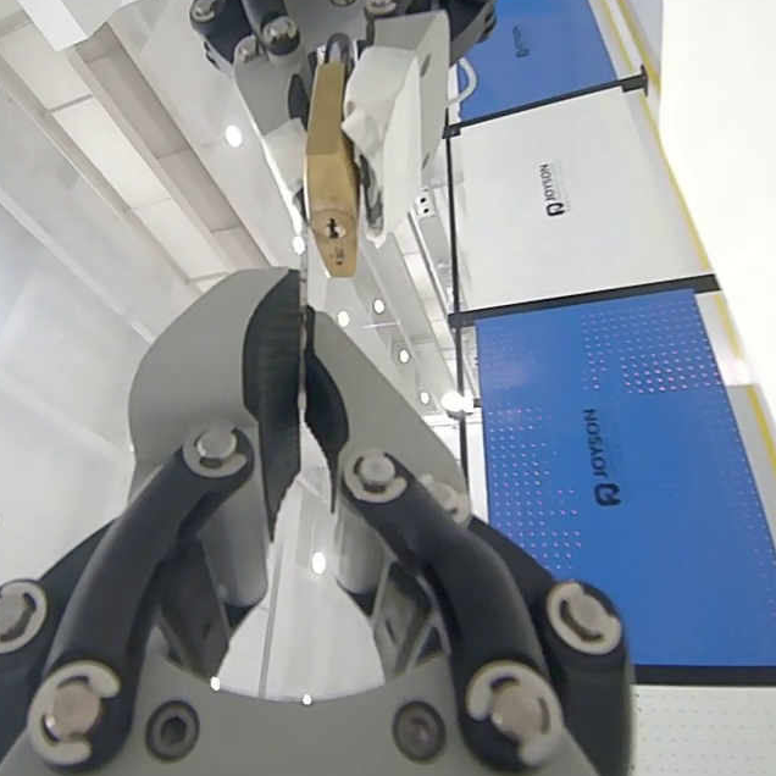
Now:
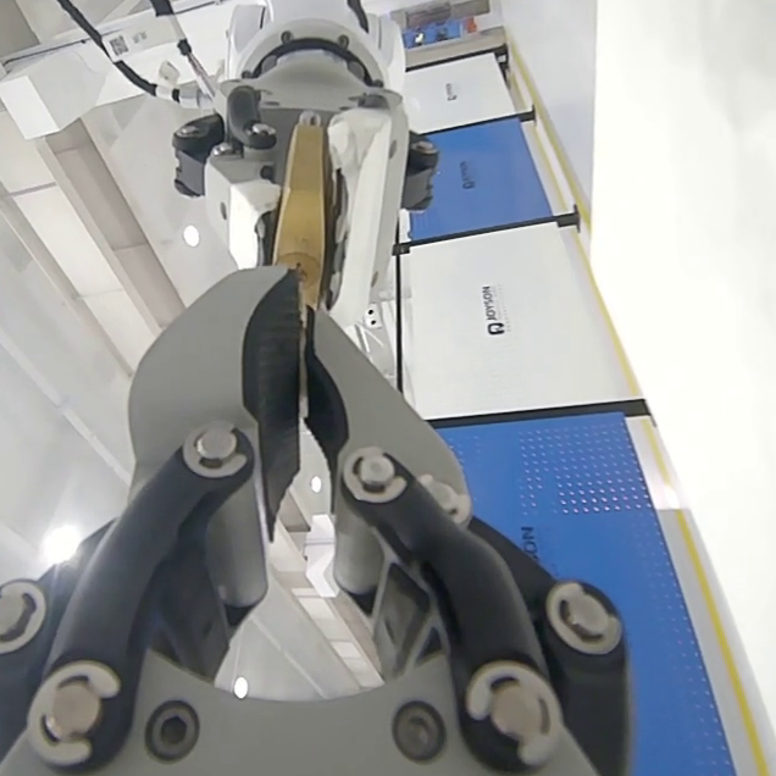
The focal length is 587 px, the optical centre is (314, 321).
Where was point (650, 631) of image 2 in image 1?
[717, 506]
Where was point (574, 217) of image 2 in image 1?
[641, 80]
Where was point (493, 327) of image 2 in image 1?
[552, 208]
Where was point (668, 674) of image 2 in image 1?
[733, 544]
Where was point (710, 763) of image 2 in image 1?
[774, 628]
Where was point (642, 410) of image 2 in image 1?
[712, 286]
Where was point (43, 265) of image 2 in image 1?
[91, 180]
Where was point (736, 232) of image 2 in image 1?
out of view
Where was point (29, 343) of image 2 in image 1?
[89, 259]
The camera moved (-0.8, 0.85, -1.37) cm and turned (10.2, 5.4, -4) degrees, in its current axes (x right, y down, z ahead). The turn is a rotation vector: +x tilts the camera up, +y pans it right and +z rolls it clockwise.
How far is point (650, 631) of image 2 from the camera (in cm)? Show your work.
Same point in image 1: (717, 506)
Lens distortion: too large to triangulate
Depth ≈ 190.2 cm
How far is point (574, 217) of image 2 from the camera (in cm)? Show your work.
Same point in image 1: (641, 80)
Lens distortion: too large to triangulate
Depth ≈ 343.4 cm
